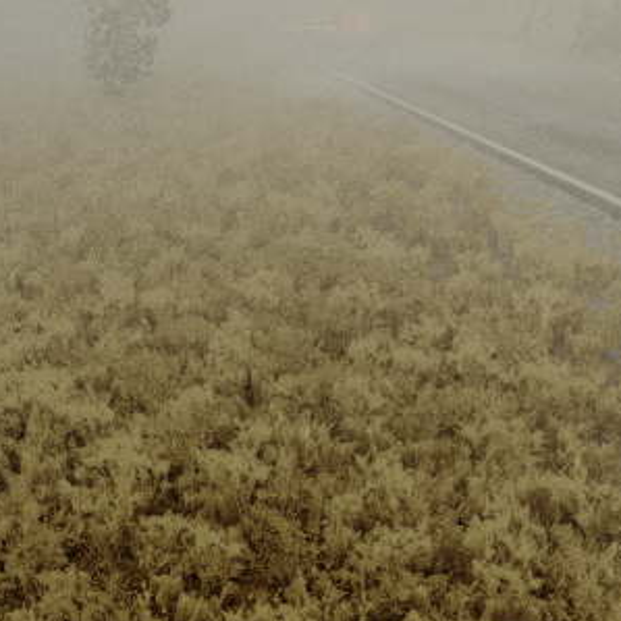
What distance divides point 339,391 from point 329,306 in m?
1.95

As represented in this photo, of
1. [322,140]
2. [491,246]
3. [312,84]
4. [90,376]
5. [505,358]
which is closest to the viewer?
[90,376]

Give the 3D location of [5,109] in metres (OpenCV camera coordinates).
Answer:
(-10.81, -7.05, 23.12)

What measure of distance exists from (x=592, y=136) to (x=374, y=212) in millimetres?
6846

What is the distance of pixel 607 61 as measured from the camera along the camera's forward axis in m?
28.5

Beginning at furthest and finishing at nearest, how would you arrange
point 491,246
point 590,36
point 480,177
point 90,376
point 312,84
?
point 590,36 → point 312,84 → point 480,177 → point 491,246 → point 90,376

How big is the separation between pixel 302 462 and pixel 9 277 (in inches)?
227

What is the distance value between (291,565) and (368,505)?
1.07m

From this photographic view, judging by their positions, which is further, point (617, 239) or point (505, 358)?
point (617, 239)

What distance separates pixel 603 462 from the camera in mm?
5855

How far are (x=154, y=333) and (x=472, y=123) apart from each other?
1292cm

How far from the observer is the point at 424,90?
23.4m

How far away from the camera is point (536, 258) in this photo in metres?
9.25

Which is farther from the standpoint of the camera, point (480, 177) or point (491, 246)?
point (480, 177)

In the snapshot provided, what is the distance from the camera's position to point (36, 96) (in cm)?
2680

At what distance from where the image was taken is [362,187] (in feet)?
42.4

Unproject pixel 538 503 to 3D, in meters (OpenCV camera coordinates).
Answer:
(1.72, 1.52, 5.38)

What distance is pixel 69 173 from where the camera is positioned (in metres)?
15.5

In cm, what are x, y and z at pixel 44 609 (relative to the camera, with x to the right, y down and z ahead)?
(-173, 195, 388)

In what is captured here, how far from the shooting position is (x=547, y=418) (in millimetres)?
6523

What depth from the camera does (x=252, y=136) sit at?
17276 mm

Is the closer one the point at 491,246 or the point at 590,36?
the point at 491,246

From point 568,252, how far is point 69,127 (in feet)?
47.2
